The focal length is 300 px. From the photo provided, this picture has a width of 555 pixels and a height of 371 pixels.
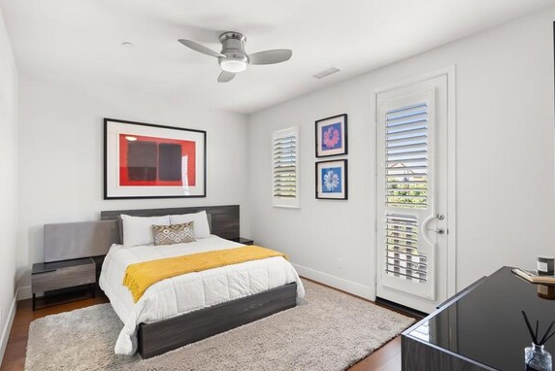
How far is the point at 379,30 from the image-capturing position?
8.59 ft

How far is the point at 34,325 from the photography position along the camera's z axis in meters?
2.83

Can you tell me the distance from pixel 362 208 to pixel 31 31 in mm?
3655

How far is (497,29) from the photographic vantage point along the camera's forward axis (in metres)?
2.60

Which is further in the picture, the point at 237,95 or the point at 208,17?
the point at 237,95

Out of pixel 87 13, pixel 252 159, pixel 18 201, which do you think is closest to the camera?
pixel 87 13

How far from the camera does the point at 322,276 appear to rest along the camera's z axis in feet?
13.5

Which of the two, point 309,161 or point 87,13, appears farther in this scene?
point 309,161

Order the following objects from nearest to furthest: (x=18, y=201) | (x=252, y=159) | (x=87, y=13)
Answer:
(x=87, y=13)
(x=18, y=201)
(x=252, y=159)

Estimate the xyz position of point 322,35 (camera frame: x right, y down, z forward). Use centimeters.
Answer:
(40, -132, 269)

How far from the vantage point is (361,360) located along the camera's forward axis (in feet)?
7.66

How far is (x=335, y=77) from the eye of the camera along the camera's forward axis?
3.71 m

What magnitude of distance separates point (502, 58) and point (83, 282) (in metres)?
4.74

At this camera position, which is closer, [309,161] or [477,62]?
[477,62]

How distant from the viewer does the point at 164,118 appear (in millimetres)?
4584

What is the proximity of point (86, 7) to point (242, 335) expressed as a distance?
290 centimetres

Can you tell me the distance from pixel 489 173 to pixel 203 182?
3.84 m

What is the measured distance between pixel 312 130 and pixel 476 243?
7.86 ft

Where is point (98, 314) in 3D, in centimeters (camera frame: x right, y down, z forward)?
(-188, 135, 309)

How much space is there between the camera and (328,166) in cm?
403

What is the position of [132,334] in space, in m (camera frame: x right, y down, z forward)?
(-1.13, 1.16, 2.29)

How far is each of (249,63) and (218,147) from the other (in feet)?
8.77

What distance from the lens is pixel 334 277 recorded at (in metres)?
3.97
